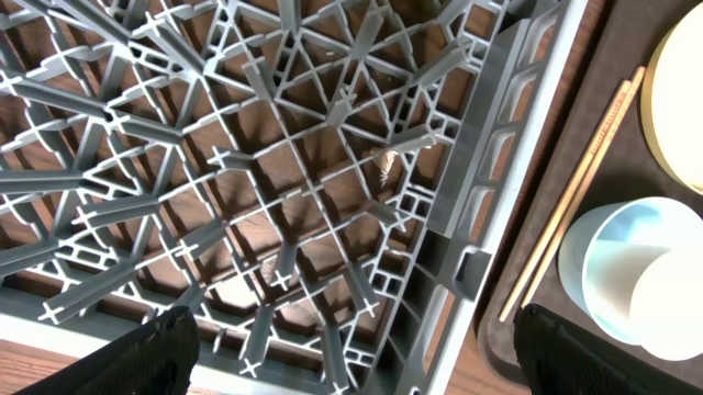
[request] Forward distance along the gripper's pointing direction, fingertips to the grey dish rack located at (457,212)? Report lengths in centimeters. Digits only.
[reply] 15.2
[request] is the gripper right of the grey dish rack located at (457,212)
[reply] no
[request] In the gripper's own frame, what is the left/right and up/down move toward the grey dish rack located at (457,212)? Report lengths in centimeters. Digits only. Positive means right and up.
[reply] [7.4, -4.8]
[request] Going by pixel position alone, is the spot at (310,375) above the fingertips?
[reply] no
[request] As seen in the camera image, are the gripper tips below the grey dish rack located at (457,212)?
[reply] yes
